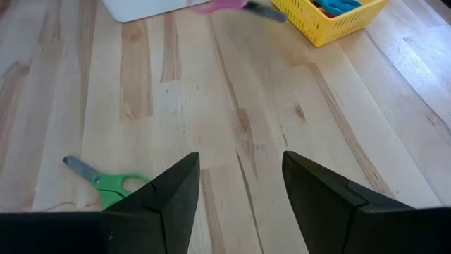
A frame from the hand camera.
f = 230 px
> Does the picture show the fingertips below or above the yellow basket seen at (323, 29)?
Below.
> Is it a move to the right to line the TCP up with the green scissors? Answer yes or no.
No.
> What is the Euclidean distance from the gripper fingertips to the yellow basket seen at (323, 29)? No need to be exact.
0.25 m.
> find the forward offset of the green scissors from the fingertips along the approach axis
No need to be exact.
0.11 m.
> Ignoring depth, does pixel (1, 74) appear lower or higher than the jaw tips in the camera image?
Higher.
